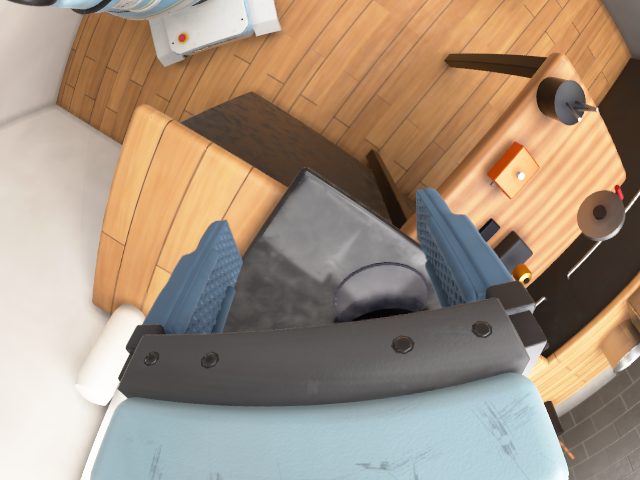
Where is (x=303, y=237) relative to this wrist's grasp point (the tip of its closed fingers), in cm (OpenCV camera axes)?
(-3.2, 0.2, 40.3)

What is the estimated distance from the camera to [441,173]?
143.5 cm

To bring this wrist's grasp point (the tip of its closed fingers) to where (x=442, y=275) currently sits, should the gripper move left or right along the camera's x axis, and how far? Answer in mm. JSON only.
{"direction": "right", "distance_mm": 47}

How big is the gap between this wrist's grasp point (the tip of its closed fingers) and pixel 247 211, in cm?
43.5

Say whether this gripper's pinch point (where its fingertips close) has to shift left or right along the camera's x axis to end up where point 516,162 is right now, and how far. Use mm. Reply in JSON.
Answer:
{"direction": "right", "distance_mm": 431}

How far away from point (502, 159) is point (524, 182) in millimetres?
77

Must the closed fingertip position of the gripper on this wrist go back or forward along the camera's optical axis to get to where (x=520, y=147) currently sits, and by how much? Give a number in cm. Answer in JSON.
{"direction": "forward", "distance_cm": 39.2}

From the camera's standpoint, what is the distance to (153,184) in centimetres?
53.1

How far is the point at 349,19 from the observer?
3.470 ft

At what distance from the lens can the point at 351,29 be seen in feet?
3.552

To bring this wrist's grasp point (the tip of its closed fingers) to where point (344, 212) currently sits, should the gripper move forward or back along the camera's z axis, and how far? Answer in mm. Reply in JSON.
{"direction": "forward", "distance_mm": 374}

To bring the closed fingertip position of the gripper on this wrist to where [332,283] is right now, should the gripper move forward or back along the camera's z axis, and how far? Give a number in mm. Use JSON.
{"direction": "forward", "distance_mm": 462}

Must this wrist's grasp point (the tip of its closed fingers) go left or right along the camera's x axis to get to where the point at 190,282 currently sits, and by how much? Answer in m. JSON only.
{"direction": "left", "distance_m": 0.051}

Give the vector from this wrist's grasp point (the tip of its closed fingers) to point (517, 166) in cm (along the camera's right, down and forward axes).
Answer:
(43.7, -15.7, 41.0)

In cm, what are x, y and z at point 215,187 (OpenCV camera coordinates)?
(-19.4, -9.7, 53.6)

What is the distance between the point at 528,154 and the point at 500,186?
0.333 ft

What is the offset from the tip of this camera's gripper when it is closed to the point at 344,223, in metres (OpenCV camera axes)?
(0.042, -0.023, 0.386)

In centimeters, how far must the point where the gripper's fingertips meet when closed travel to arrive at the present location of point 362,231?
40.1

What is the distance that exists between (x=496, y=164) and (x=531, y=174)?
91 mm

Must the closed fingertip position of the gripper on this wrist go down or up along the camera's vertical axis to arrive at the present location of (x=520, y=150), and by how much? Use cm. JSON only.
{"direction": "up", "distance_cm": 18.9}
